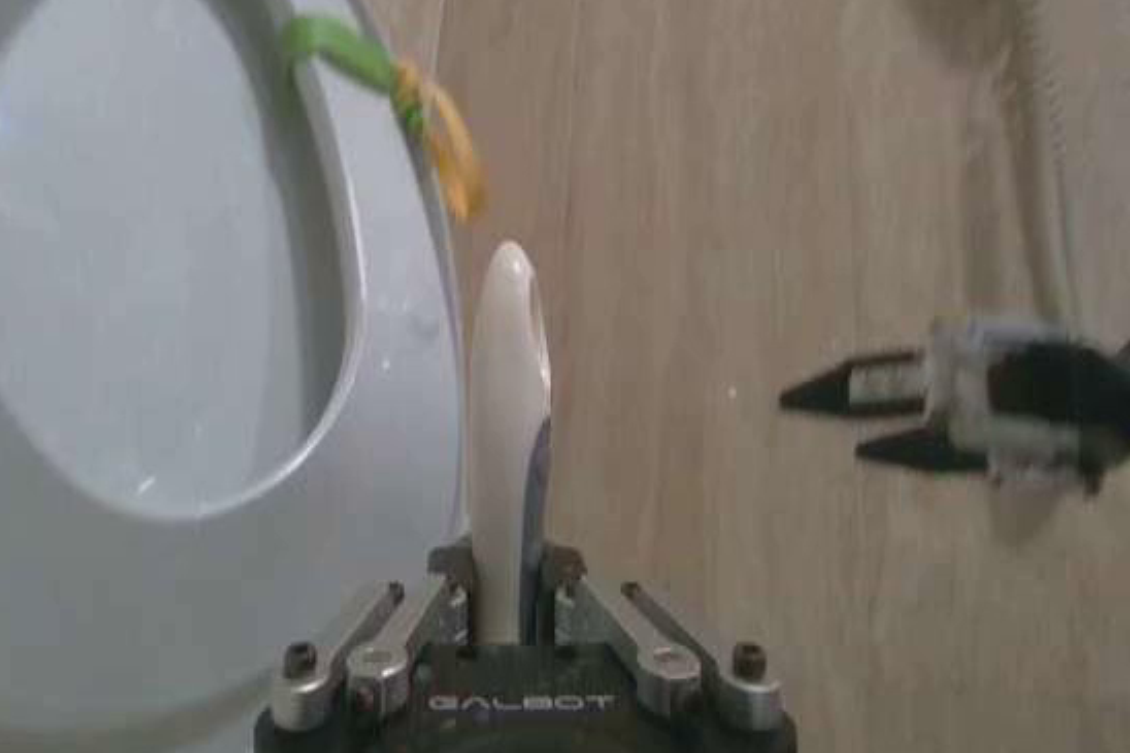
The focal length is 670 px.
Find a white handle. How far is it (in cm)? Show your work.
Location: (508, 395)
Endpoints: (469, 442), (547, 442)
Size in the image = 547 − 469 = 78 px
Actual size ≈ 2.1 cm
Distance = focal length × actual size ÷ size in the image = 670 × 2.1 ÷ 78 = 18.0 cm
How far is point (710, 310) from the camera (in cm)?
65.6
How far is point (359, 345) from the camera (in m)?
0.366
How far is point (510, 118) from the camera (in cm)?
91.1
